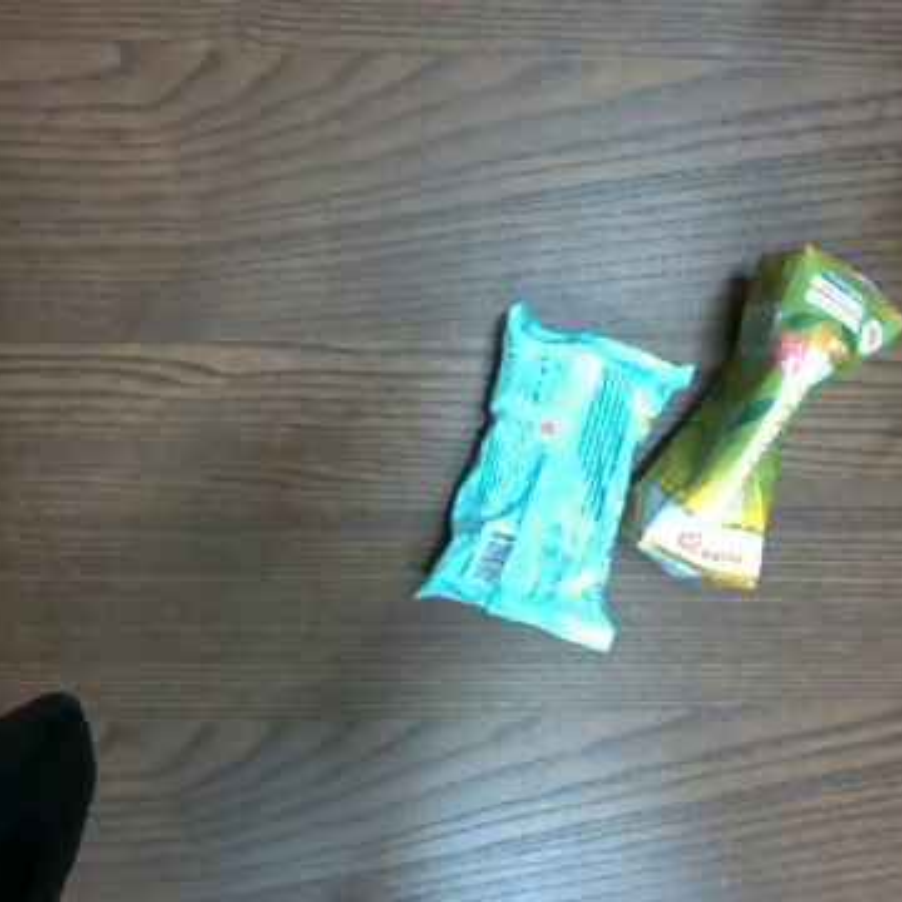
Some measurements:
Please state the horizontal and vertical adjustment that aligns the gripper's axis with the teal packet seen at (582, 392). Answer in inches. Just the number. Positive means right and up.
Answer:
1.3, -1.9
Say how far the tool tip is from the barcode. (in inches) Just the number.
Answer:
9.2
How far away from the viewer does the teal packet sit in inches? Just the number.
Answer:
12.8
